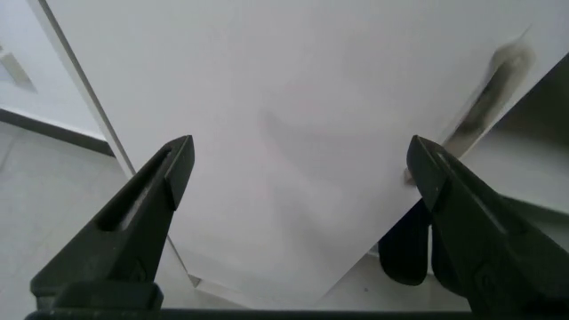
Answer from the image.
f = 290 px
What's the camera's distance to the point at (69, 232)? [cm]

64.6 cm

